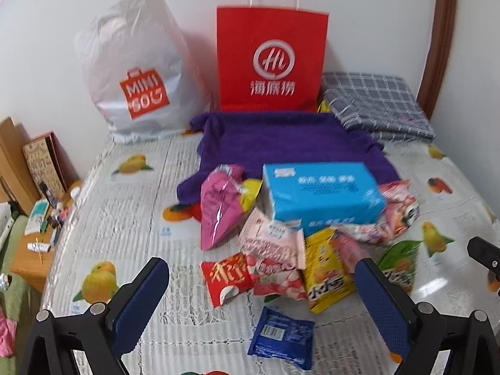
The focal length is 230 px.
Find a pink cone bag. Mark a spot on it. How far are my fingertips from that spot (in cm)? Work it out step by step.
Where the fingertips would meet: at (261, 254), depth ≈ 13.1 cm
Pink cone bag: at (218, 209), depth ≈ 27.3 cm
Ahead = object depth - fingertip depth = 27.3 - 13.1 = 14.2 cm
Right of the fingertips ≈ -5.2 cm
Down from the fingertips ≈ -1.8 cm
Total distance = √(ahead² + right² + down²) = √(14.2² + (-5.2)² + (-1.8)²) = 15.2 cm
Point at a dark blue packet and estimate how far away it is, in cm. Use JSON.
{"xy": [283, 334], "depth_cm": 18.9}
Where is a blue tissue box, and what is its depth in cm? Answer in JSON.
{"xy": [321, 193], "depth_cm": 27.0}
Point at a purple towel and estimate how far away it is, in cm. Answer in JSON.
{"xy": [284, 141], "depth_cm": 45.5}
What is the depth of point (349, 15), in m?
0.438
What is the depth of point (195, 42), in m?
0.447
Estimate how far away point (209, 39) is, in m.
0.449
